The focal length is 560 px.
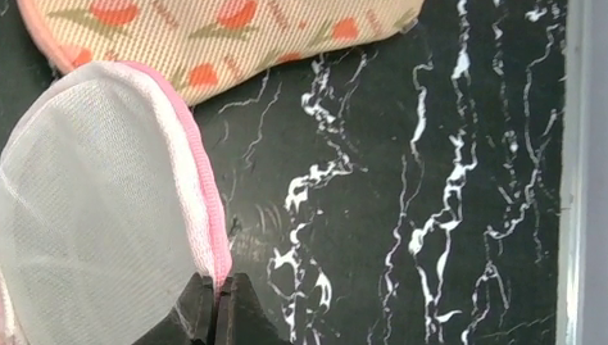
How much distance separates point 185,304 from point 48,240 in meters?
0.11

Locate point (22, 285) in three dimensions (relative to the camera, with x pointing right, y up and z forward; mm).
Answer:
(-114, -45, 211)

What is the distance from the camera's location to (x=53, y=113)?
182 millimetres

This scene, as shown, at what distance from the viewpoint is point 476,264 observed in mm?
469

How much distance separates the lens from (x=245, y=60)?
38.6 cm

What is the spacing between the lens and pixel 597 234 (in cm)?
52.3

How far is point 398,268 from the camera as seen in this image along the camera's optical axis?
17.40 inches

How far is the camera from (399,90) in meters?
0.48

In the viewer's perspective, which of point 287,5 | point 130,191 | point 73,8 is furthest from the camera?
point 287,5

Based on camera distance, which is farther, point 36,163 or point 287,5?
point 287,5

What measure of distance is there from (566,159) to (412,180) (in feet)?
0.53

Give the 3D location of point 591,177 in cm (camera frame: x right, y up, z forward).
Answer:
(26.1, -0.6, 53.4)

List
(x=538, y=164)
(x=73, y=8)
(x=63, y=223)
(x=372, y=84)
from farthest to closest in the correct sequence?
1. (x=538, y=164)
2. (x=372, y=84)
3. (x=73, y=8)
4. (x=63, y=223)

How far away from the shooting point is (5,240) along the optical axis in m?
0.21

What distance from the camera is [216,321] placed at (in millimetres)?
105

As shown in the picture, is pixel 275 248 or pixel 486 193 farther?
pixel 486 193

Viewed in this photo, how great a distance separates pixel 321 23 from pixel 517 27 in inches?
8.70

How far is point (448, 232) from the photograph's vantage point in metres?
0.47

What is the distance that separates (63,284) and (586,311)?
487 millimetres

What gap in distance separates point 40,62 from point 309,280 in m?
0.25

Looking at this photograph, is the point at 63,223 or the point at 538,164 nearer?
the point at 63,223

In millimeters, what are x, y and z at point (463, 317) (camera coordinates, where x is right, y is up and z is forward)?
(128, -117, 454)

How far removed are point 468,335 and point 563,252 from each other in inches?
4.83
